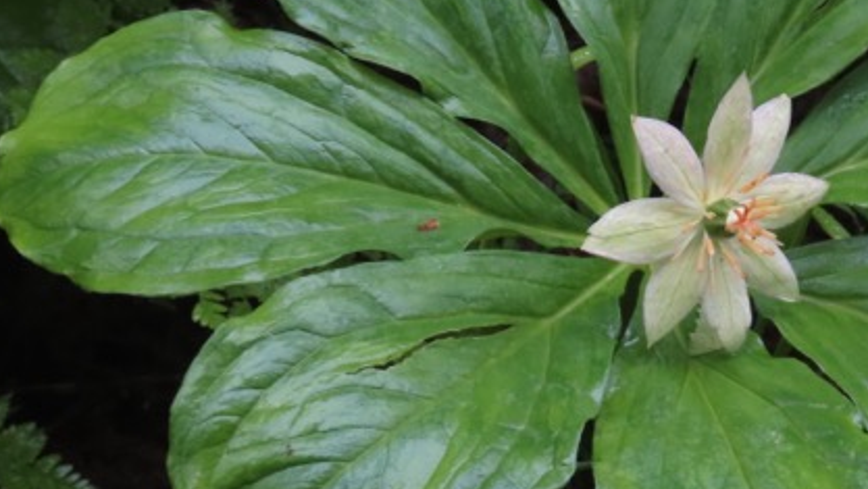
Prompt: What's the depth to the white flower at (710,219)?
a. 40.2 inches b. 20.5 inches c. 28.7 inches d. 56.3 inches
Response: c

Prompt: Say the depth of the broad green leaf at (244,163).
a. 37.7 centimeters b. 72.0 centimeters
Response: b

